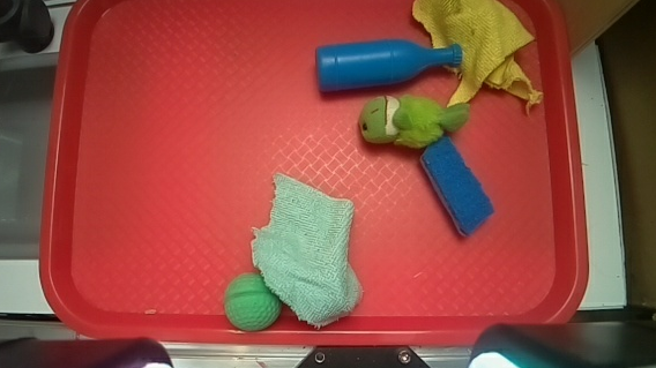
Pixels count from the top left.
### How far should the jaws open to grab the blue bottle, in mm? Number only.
32

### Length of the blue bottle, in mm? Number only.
110

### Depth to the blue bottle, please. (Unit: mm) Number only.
279

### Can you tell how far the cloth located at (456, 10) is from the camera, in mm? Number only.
283

